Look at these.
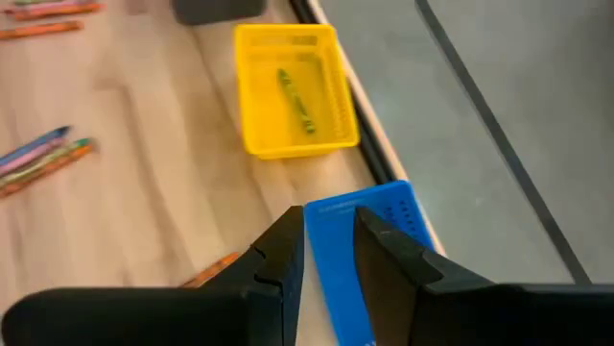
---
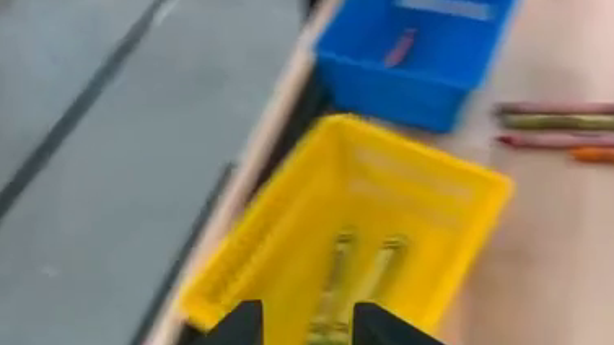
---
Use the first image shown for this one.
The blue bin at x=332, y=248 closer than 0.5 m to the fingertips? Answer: Yes
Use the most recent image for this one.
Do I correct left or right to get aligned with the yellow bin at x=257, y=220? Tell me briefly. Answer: Left, that's it.
